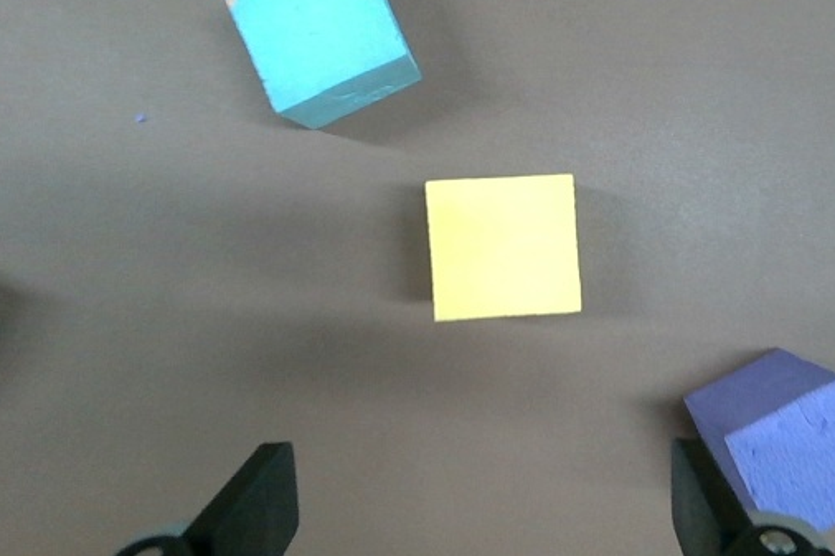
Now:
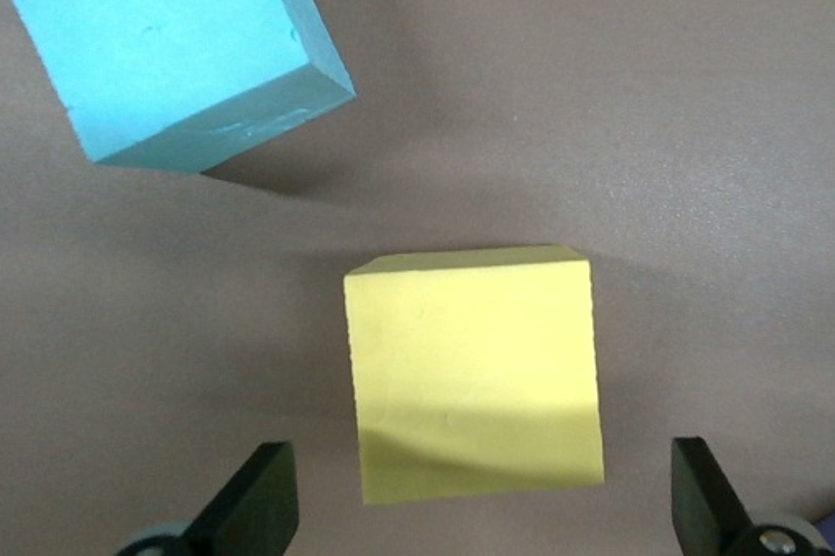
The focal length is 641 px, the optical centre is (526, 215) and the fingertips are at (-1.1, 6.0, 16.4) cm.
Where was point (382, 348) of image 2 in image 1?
[448, 225]
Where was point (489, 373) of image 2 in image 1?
[511, 241]
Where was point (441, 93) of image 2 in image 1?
[477, 77]
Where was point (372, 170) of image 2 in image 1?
[431, 129]
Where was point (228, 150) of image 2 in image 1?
[341, 112]
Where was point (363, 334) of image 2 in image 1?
[437, 215]
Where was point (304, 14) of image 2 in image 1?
[396, 24]
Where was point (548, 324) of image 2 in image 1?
[547, 211]
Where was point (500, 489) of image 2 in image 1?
[518, 311]
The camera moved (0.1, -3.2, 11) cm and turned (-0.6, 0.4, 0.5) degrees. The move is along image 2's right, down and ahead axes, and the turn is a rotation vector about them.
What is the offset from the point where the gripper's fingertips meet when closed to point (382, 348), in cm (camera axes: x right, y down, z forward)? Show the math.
Same point in image 1: (448, 225)
Lens distortion: small
Corrected for the turn = (448, 225) rotated by (0.6, -0.4, -0.5) degrees = (444, 219)
Shift in y = 219 − 348 = -129 px
Pixels from centre = 219 − 215 = 4 px
Depth = (focal length × move down − pixels from centre × move ahead) ÷ shift = (641 × (-3.2) − 4 × 11) ÷ (-129) = (-2051.2 − 44) ÷ (-129) = -2095.2 ÷ (-129) = 16.2 cm
Right of the camera = (x − centre x) × depth ÷ focal length = (382 − 526) × 16.2 ÷ 641 = -3.6 cm
Down from the camera = (y − centre y) × depth ÷ focal length = (348 − 215) × 16.2 ÷ 641 = 3.4 cm
Offset = (right, down, depth) − fingertips = (-3.6, 3.4, 16.2) − (-1.1, 6.0, 16.4) = (-2.5, -2.6, -0.2) cm
Between the fingers? no
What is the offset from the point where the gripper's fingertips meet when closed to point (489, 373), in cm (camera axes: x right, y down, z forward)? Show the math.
Same point in image 1: (511, 241)
Lens distortion: small
Corrected for the turn = (511, 241) rotated by (0.6, -0.4, -0.5) degrees = (507, 234)
Shift in y = 234 − 373 = -139 px
Pixels from centre = 234 − 215 = 19 px
Depth = (focal length × move down − pixels from centre × move ahead) ÷ shift = (641 × (-3.2) − 19 × 11) ÷ (-139) = (-2051.2 − 209) ÷ (-139) = -2260.2 ÷ (-139) = 16.3 cm
Right of the camera = (x − centre x) × depth ÷ focal length = (489 − 526) × 16.3 ÷ 641 = -0.9 cm
Down from the camera = (y − centre y) × depth ÷ focal length = (373 − 215) × 16.3 ÷ 641 = 4.0 cm
Offset = (right, down, depth) − fingertips = (-0.9, 4.0, 16.3) − (-1.1, 6.0, 16.4) = (0.2, -2.0, -0.1) cm
Between the fingers? no
